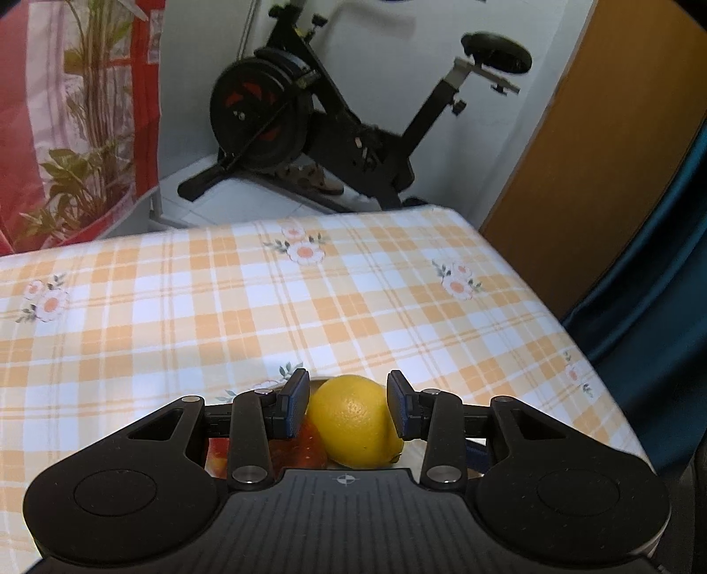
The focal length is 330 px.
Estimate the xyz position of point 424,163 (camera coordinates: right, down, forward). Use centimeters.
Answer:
(30.5, -53.1, 118.1)

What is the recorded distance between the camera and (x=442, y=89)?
0.764 meters

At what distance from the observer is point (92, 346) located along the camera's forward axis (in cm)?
20.5

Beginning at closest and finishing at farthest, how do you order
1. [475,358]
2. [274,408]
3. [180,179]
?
[274,408]
[475,358]
[180,179]

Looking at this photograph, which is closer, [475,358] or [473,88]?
[475,358]

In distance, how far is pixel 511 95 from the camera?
34.35 inches

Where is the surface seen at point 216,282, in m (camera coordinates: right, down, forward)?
(-0.117, -0.016, 0.282)

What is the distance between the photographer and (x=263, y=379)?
0.233 metres

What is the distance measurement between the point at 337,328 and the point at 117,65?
0.731 metres

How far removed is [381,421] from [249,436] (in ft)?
0.366

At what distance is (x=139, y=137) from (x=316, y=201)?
2.430 ft

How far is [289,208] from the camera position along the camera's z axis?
3.965ft

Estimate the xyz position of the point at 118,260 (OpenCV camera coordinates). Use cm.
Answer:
(-22.4, -4.0, 26.8)

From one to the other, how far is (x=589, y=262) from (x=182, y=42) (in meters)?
1.444

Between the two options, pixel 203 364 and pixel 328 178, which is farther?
pixel 328 178

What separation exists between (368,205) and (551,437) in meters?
1.277

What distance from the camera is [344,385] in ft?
0.613

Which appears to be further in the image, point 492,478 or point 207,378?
point 207,378

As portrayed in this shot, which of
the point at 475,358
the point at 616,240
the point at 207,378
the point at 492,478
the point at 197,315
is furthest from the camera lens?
the point at 616,240

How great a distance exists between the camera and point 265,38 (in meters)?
1.033

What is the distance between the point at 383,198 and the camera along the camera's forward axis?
1076 mm

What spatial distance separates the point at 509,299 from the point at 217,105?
4.045 ft

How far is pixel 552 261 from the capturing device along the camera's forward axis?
2.112 ft
